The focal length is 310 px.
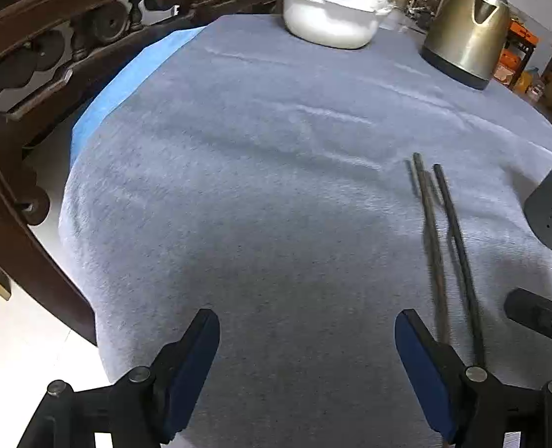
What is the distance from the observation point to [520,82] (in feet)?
9.182

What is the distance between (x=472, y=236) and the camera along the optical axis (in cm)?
20.3

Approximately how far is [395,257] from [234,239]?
0.331 feet

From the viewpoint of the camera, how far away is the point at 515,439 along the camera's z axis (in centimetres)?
10.8

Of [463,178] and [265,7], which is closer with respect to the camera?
[463,178]

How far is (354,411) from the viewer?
0.125 meters

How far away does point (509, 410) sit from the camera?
51 mm

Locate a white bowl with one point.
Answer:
(330, 17)

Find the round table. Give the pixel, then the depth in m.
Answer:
[255, 142], 0.233 m

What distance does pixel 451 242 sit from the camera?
19.7 cm

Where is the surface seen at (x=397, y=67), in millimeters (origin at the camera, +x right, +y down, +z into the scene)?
(186, -253, 409)

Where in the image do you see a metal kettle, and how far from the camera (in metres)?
[469, 34], 0.379 metres

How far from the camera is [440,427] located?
0.059 meters

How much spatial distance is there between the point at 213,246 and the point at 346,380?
0.103 m

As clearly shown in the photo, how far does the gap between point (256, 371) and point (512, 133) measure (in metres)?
0.487

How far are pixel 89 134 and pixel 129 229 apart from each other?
0.388 ft

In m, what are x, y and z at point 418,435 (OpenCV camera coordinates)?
(0.071, 0.110, 0.116)

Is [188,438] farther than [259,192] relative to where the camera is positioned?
No

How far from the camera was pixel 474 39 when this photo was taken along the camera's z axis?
1.242ft
